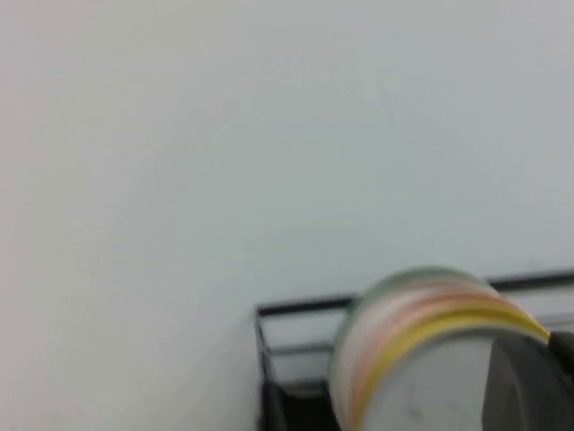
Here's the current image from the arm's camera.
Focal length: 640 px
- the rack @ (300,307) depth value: 60.6 cm.
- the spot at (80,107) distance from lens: 50.0 cm.
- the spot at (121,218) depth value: 54.2 cm.
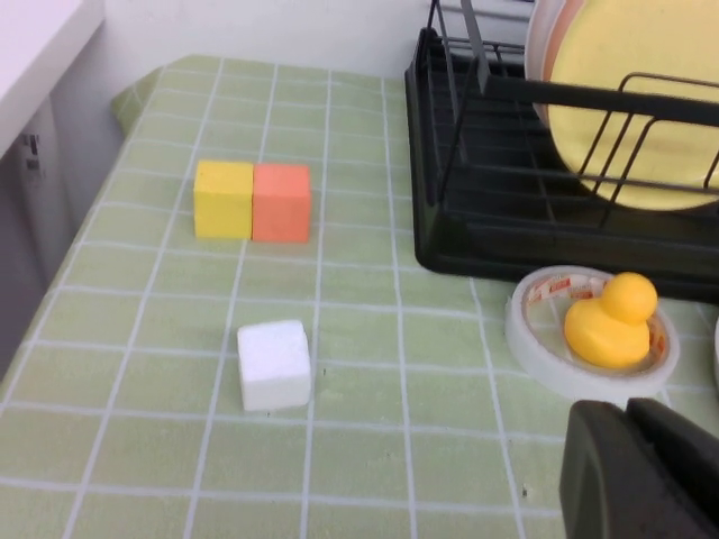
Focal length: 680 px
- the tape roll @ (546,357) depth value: 38.2 cm.
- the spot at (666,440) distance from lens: 9.5 cm.
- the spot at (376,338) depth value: 40.6 cm.
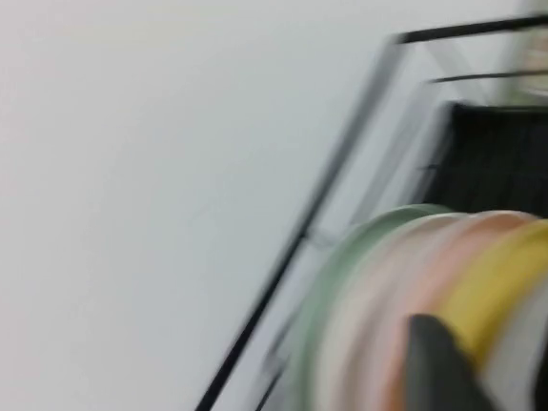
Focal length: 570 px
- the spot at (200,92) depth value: 39.6 cm.
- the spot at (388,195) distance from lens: 52.1 cm.
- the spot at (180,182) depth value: 39.8 cm.
